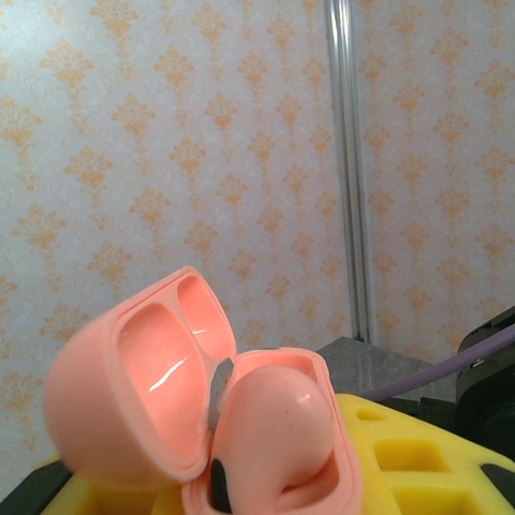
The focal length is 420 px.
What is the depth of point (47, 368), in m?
0.52
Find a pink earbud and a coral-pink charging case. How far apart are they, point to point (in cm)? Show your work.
Pink earbud: at (273, 442), depth ~ 6.0 cm
Coral-pink charging case: at (146, 437), depth ~ 5.3 cm
Gap across the image ~ 1.6 cm
Depth gap = 6.0 - 5.3 = 0.7 cm
Straight-line distance = sqrt(gap across the image**2 + depth gap**2) = sqrt(1.6**2 + 0.7**2) = 1.7 cm
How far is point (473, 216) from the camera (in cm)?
69.4
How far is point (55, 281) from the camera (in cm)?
51.7
